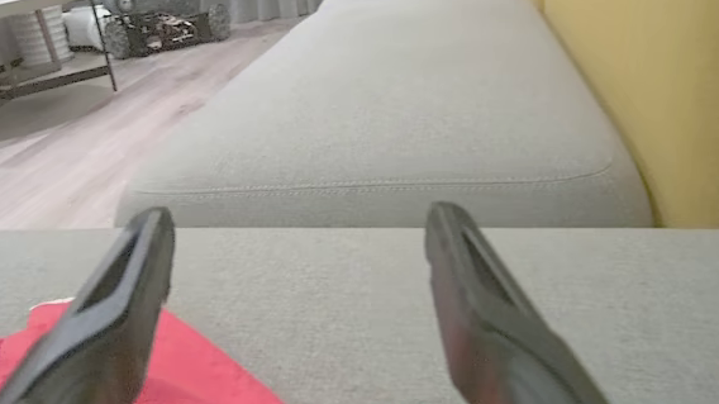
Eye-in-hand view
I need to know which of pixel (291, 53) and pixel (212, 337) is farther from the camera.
The more distant is pixel (291, 53).

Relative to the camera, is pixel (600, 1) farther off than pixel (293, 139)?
Yes.

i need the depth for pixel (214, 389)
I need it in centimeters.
Approximately 25.8 centimeters.

